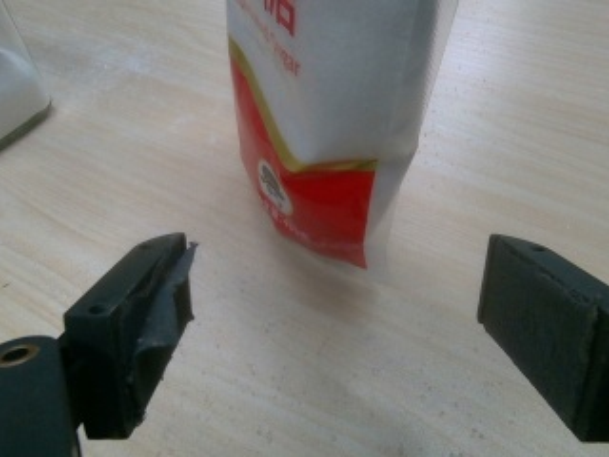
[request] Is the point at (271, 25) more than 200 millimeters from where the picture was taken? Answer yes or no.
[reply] No
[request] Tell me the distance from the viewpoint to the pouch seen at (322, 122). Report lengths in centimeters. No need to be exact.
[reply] Approximately 11 centimeters
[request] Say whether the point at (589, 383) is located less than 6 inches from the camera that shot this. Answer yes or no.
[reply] Yes
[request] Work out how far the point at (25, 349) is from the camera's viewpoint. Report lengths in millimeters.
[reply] Approximately 57 millimeters
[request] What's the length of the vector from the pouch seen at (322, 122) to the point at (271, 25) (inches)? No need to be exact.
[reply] Approximately 1 inch
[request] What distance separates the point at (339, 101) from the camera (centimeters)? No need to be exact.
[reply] Approximately 11 centimeters
